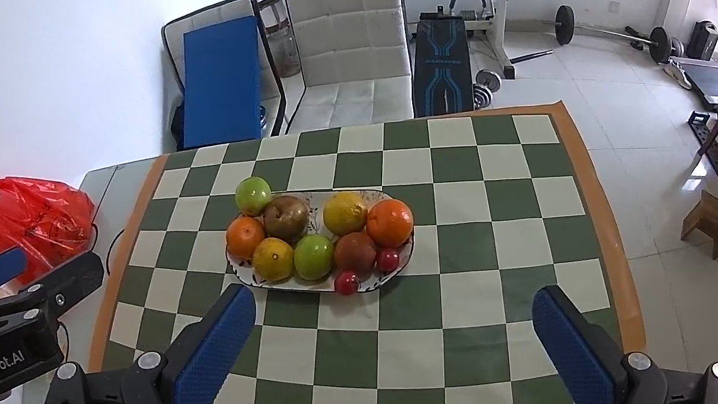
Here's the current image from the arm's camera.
Q: Quick one: in the image, is the small red tomato at (347, 282) down or up from the orange at (390, 220)?
A: Down.
Q: is the plate at (313, 200) down or up from the small red tomato at (347, 282) in the frame
A: Up.
Q: In this gripper camera view, is the orange at (390, 220) narrow enough to fit between fingers that open to 2 cm? Reply YES or NO.
A: NO.
